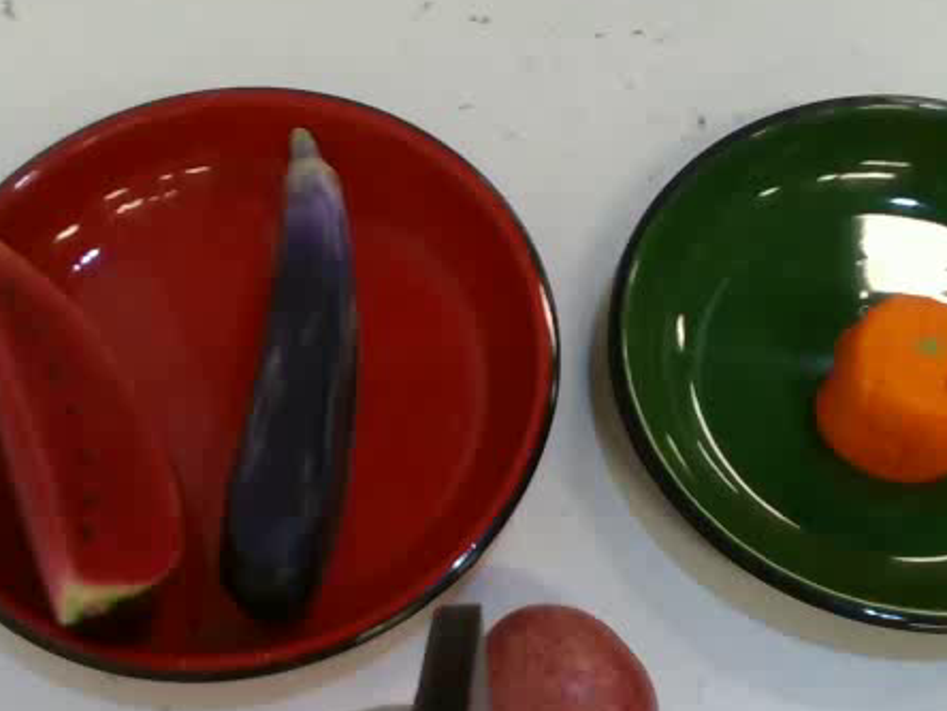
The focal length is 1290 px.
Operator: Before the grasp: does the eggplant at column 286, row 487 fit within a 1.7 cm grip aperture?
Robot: no
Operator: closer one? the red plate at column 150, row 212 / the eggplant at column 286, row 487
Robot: Going with the eggplant.
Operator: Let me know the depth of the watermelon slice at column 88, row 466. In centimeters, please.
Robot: 42.6 cm, roughly.
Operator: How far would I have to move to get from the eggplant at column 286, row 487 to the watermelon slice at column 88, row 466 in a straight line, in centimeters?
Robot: Around 6.4 cm.
